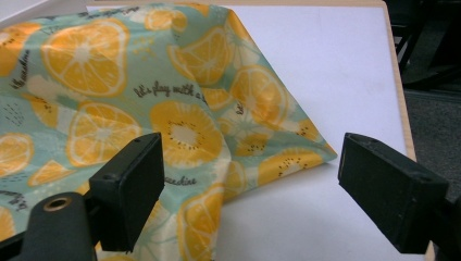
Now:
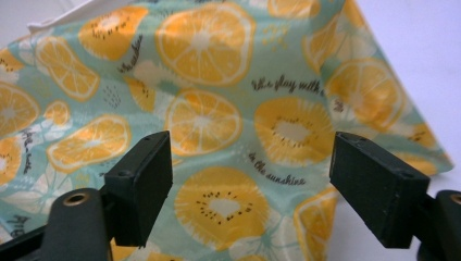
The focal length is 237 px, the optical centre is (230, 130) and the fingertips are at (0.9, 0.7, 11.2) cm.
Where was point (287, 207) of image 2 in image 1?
[177, 205]
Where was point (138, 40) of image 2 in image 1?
[25, 55]
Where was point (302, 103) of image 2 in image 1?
[180, 106]
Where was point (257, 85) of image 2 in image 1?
[139, 92]
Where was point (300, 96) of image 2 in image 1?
[176, 99]
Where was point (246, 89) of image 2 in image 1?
[132, 97]
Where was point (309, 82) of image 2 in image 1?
[181, 86]
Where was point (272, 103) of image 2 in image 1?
[158, 109]
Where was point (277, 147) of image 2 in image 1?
[174, 151]
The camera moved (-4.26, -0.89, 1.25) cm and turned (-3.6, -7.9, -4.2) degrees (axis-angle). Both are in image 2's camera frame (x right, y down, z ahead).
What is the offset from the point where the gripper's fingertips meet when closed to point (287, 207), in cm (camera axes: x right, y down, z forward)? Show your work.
In image 1: (177, 205)
Lens distortion: small
With the camera's turn undone = (177, 205) rotated by (3.6, 7.9, 4.2) degrees = (207, 185)
Shift in x = 207 - 287 = -80 px
Pixels from centre = 207 - 230 = -23 px
Depth = (focal length * move right - pixels from centre * move ahead) / shift = (237 * (-4.26) - (-23) * 1.25) / (-80) = (-1009.62 - (-28.75)) / (-80) = -980.87 / (-80) = 12.3 cm
Right of the camera = (x - centre x) * depth / focal length = (287 - 230) * 12.3 / 237 = 3.0 cm
Down from the camera = (y - centre y) * depth / focal length = (207 - 130) * 12.3 / 237 = 4.0 cm
Offset = (right, down, depth) - fingertips = (3.0, 4.0, 12.3) - (0.9, 0.7, 11.2) = (2.1, 3.3, 1.1) cm
Is that point where the fingertips would close? no
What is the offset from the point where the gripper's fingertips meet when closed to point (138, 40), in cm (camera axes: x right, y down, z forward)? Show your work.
In image 1: (25, 55)
Lens distortion: small
With the camera's turn undone = (25, 55) rotated by (3.6, 7.9, 4.2) degrees = (78, 34)
Shift in x = 78 - 138 = -60 px
Pixels from centre = 78 - 230 = -152 px
Depth = (focal length * move right - pixels from centre * move ahead) / shift = (237 * (-4.26) - (-152) * 1.25) / (-60) = (-1009.62 - (-190)) / (-60) = -819.62 / (-60) = 13.7 cm
Right of the camera = (x - centre x) * depth / focal length = (138 - 230) * 13.7 / 237 = -5.3 cm
Down from the camera = (y - centre y) * depth / focal length = (40 - 130) * 13.7 / 237 = -5.2 cm
Offset = (right, down, depth) - fingertips = (-5.3, -5.2, 13.7) - (0.9, 0.7, 11.2) = (-6.2, -5.9, 2.5) cm
Is that point where the fingertips would close? no
